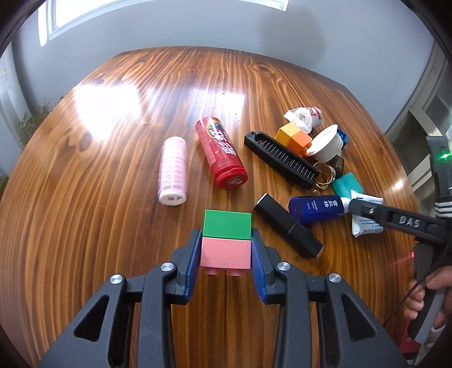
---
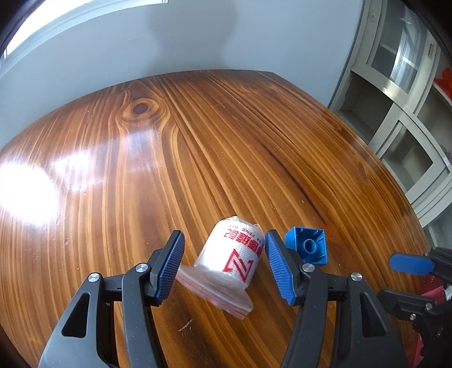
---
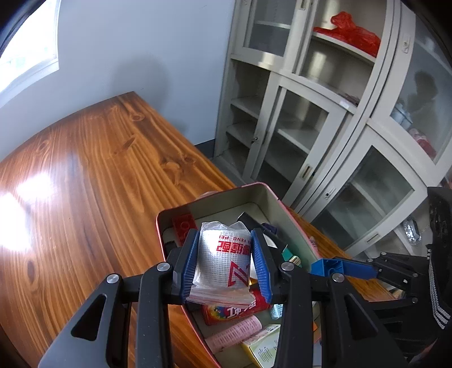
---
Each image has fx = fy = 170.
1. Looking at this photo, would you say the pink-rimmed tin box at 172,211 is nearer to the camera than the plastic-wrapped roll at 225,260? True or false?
False
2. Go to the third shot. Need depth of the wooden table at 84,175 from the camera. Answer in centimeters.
Somewhere near 29.9 cm.
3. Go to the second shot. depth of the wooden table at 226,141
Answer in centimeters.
21.7 cm from the camera.
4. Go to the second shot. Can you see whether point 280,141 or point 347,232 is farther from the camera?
Point 280,141 is more distant.
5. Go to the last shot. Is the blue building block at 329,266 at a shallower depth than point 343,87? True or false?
True
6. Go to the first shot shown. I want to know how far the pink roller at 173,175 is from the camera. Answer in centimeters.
The depth is 15.7 cm.
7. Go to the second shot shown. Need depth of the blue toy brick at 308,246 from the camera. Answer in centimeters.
That's 12.7 cm.
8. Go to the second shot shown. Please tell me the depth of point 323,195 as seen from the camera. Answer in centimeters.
About 18.6 cm from the camera.
